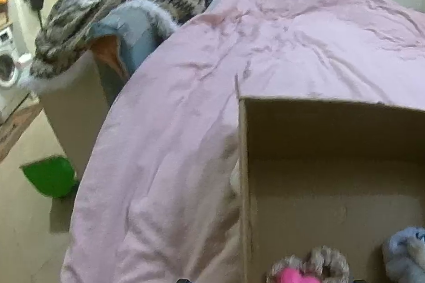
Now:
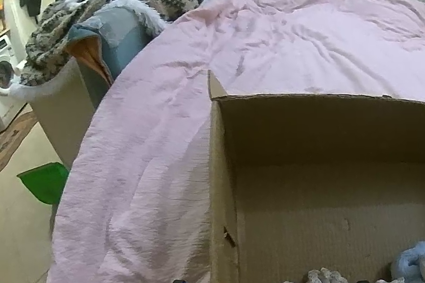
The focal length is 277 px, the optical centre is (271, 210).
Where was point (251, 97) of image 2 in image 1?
[272, 99]
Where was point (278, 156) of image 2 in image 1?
[287, 150]
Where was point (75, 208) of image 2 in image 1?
[95, 192]
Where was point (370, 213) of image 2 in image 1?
[365, 202]
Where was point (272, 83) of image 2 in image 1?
[276, 87]
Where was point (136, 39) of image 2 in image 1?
[149, 39]
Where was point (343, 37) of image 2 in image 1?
[341, 45]
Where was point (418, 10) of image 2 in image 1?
[415, 21]
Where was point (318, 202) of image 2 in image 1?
[321, 191]
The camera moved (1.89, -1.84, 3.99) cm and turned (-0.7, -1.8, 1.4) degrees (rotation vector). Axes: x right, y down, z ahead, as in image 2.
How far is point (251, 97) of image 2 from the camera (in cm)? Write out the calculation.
In image 1: (272, 99)
Lens distortion: too large to triangulate
Depth by eye ≈ 17.4 cm
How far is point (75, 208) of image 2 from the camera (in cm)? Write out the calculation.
In image 1: (95, 192)
Lens distortion: too large to triangulate
Depth by eye ≈ 27.3 cm
